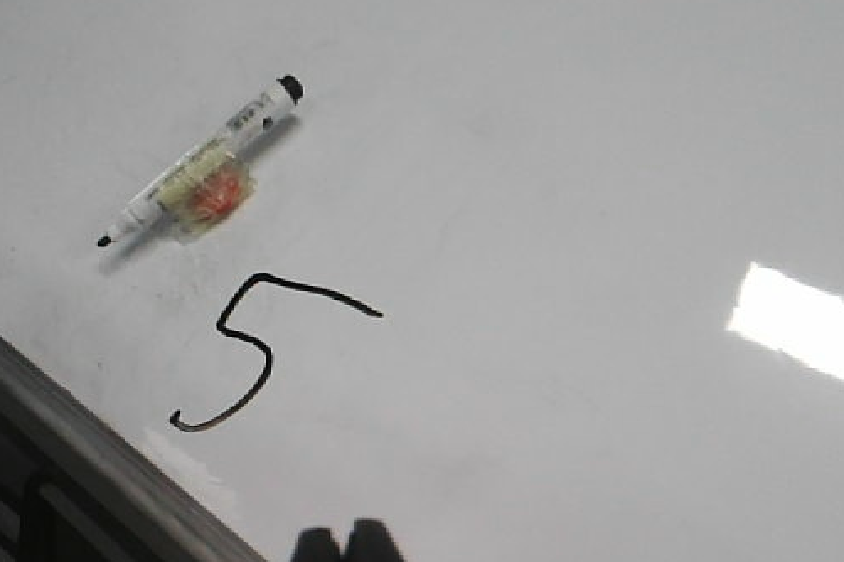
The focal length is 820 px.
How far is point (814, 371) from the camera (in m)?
0.30
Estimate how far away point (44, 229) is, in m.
0.47
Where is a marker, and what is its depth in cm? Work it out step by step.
Location: (208, 182)
Edges: (188, 151), (233, 206)
Apparent size = sqrt((233 - 188)^2 + (206 - 151)^2) = 71 px
True size ≈ 3.6 cm
Distance from the camera = focal length * true size / apparent size = 820 * 3.6 / 71 = 41.6 cm
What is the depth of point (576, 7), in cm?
39.9
